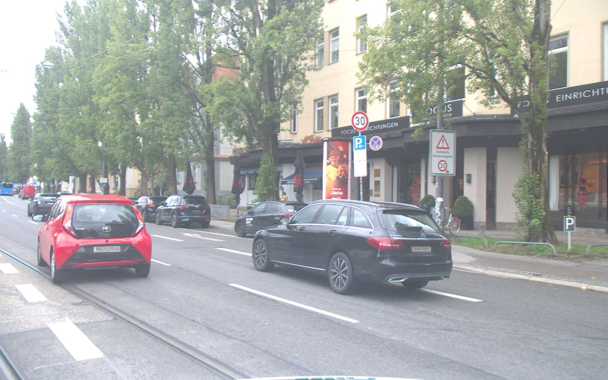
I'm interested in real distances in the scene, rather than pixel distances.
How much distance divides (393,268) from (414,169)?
81.9ft

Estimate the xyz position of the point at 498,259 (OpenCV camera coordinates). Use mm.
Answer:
(4890, 1774, 13190)

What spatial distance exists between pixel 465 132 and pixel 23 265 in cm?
1743

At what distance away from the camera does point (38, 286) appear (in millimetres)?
8182

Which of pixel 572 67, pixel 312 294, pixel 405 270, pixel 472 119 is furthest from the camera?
pixel 472 119

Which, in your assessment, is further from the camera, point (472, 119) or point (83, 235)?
point (472, 119)

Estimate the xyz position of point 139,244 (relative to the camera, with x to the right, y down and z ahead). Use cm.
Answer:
(-286, 93, 866)

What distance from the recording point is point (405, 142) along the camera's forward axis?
25059mm

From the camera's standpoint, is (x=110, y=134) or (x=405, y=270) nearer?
(x=405, y=270)

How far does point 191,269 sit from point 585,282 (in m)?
7.97

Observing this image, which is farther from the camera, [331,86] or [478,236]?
[331,86]

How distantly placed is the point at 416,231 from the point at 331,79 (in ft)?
93.8

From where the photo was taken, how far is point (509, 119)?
21.4m

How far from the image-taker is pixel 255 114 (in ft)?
91.9

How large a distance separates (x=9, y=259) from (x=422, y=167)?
20.7 meters

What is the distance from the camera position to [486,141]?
2259cm

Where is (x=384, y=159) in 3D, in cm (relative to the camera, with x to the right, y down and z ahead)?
(447, -157, 3018)

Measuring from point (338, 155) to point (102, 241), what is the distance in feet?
54.7

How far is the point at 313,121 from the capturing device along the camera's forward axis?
36742mm

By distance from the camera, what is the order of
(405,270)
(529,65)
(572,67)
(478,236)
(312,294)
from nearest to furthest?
(405,270) → (312,294) → (529,65) → (478,236) → (572,67)

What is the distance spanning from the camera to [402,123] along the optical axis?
27477 mm

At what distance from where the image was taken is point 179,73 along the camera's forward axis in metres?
34.6

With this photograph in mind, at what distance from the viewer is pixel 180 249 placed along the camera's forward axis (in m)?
14.7
